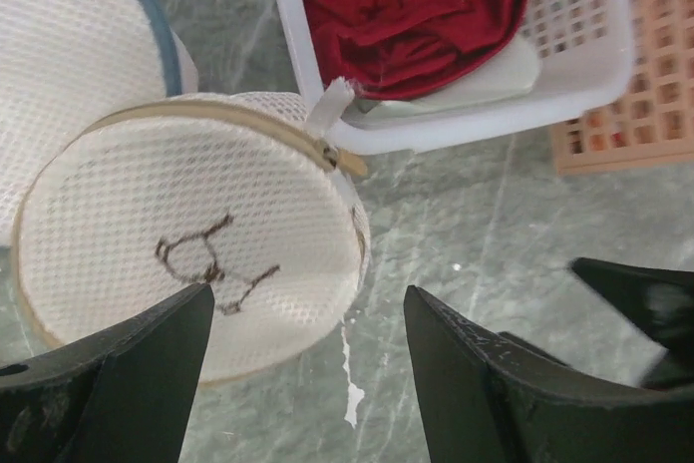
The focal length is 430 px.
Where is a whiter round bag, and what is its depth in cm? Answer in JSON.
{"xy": [194, 194], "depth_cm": 17.9}
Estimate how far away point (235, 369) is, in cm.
24.2
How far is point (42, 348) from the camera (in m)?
0.276
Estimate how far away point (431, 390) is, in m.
0.114
